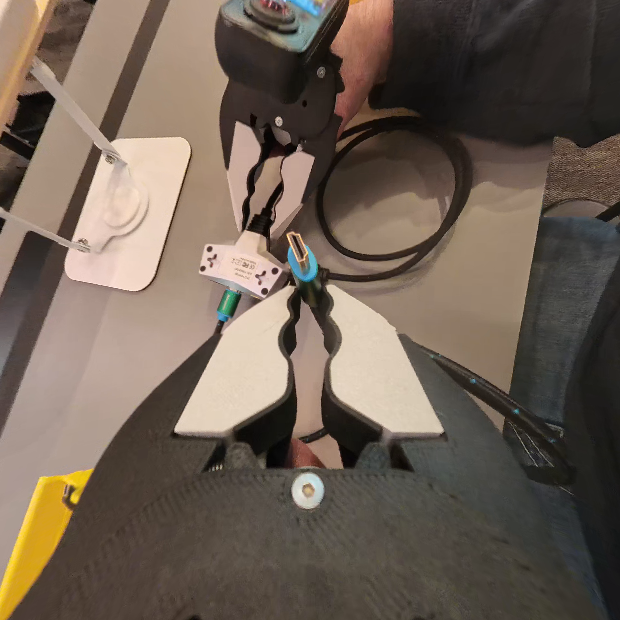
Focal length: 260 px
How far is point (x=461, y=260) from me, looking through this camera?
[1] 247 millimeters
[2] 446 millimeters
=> [1]
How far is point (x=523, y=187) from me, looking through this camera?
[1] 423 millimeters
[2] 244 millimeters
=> [2]
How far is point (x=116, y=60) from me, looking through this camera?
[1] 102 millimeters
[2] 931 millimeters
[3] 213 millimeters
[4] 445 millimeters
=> [4]
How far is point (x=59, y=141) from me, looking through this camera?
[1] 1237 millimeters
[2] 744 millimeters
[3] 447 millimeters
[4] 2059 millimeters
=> [3]
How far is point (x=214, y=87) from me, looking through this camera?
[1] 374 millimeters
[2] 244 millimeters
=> [1]
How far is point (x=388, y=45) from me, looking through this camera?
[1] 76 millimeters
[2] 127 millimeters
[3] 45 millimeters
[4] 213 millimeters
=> [4]
